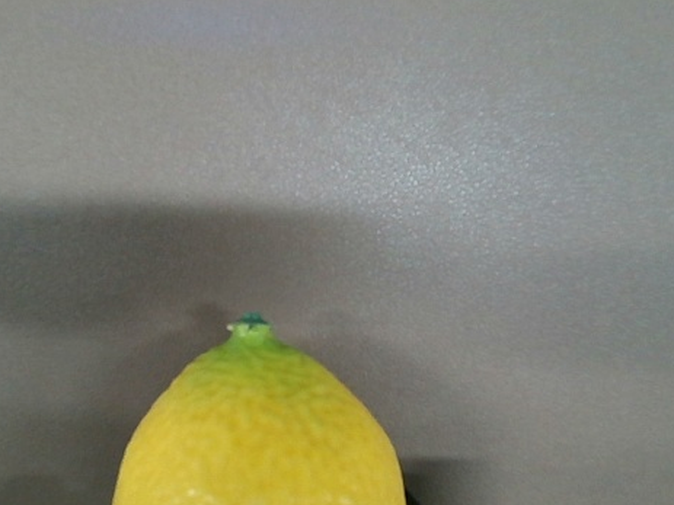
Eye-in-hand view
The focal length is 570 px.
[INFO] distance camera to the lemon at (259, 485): 9.2 cm
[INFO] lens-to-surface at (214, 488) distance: 9.1 cm
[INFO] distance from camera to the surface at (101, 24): 13.4 cm
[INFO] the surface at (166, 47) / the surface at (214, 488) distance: 10.1 cm
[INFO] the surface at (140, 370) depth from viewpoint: 13.9 cm
